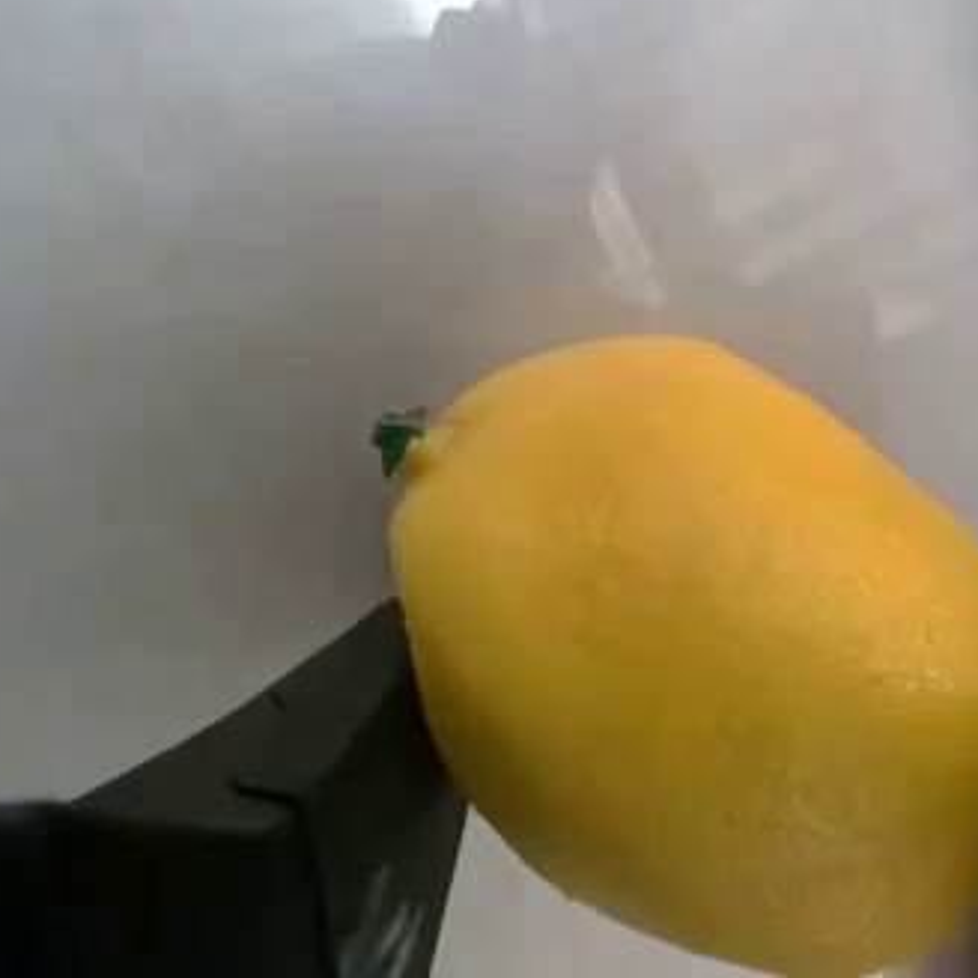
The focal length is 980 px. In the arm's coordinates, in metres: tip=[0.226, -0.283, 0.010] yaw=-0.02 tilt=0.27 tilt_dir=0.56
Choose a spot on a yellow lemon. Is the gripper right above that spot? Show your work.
Yellow lemon: pixel (708, 648)
Spot straight below the gripper: (718, 612)
Error right in the image ~ -0.012 m
Error up in the image ~ 0.011 m (as if seen from straight overhead; perspective puts the point's pixel below the landing spot)
Image right, in the arm's axes = (cos(yaw), sin(yaw)) = (cos(-0.02), sin(-0.02)) = (1.000, -0.020)
Image up, in the arm's axes = (-sin(yaw), cos(yaw)) = (0.020, 1.000)
Move = error right * image right + error up * image up = -0.012 * (1.000, -0.020) + 0.011 * (0.020, 1.000) = (-0.012, 0.011) m
Goal = tip + move = (0.226, -0.283) + (-0.012, 0.011) = (0.214, -0.272) m
Distance to move = sqrt((-0.012)**2 + 0.011**2) = 0.016 m
Lined up (within 0.02 m)? 0.016 < 0.02, so yes
